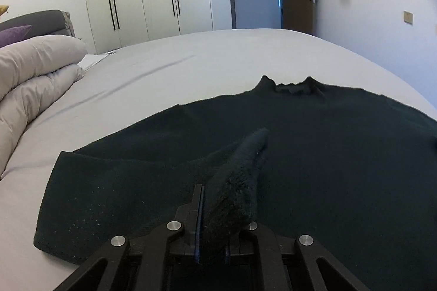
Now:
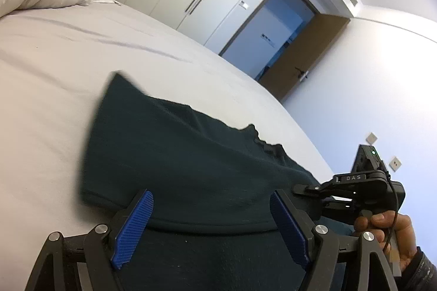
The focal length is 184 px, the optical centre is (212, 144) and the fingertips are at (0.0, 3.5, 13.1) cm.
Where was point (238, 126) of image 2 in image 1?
[251, 86]
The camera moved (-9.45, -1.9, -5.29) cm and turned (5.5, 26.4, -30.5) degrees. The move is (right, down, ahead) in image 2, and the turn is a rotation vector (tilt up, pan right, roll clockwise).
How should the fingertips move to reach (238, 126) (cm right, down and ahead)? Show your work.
In image 1: (251, 86)
Lens distortion: small
Without the rotation = (251, 86) rotated by (-5.5, -26.4, 30.5) degrees = (188, 110)
Shift in x = 188 − 238 = -50 px
Pixels from centre = 188 − 212 = -24 px
Depth = (focal length × move right − pixels from centre × move ahead) / shift = (184 × (-9.45) − (-24) × (-5.29)) / (-50) = (-1738.8 − 126.96) / (-50) = -1865.76 / (-50) = 37.3 cm
Right of the camera = (x − centre x) × depth / focal length = (238 − 212) × 37.3 / 184 = 5.3 cm
Down from the camera = (y − centre y) × depth / focal length = (126 − 144) × 37.3 / 184 = -3.6 cm
From the fingertips = (right, down, depth) − fingertips = (5.3, -3.6, 37.3) − (0.0, 3.5, 13.1) = (5.3, -7.1, 24.2) cm
Would closing now pinch that exact spot? no
